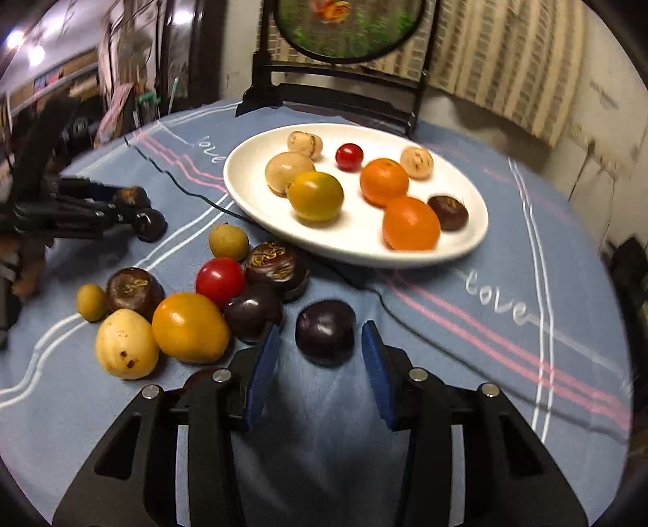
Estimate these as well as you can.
> Estimate the distance from the camera to the dark purple plum @ <325, 331>. Report lengths in cm. A rough figure will do.
Around 12 cm
> I'm trying to tell which is farther from the camera, the point at <322, 288> or the point at <240, 320>.
The point at <322, 288>
> Give me the range from the camera to the point at <304, 315>. Report lengths in cm. A rough figure will do.
Around 12 cm
> Tell me the distance from the camera to the point at <133, 373>. Report lengths in cm. A rough figure will do.
Around 9 cm
> Need the closer of the point at <165, 395> and the point at <419, 149> to the camera.
The point at <165, 395>
> Work out how far the point at <165, 395> is from the dark purple plum @ <325, 331>. Report lengths in cm. A rough figure will do.
Around 8 cm
> Next, the distance between the point at <419, 149> and the point at <304, 315>. Report lengths in cm. A rough figure will do.
Around 25 cm
